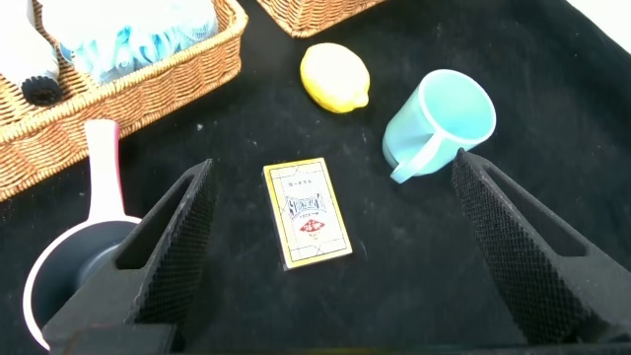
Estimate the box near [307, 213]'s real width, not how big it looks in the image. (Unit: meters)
About 0.062 meters.

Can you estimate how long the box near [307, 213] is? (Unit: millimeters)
It's about 97 millimeters long.

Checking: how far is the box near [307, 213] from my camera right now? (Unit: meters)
0.293 meters.

